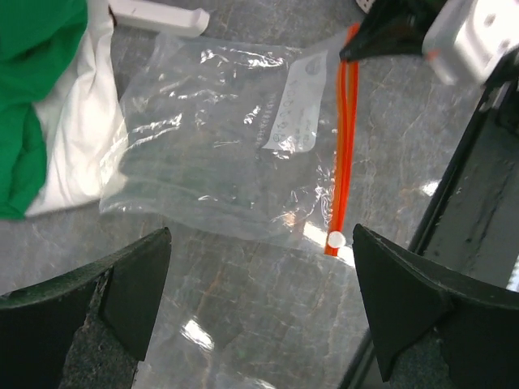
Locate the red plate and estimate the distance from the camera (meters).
There isn't a red plate in this view.
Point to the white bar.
column 158, row 14
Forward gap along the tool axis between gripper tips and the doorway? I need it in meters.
No doorway in view, so I can't say.
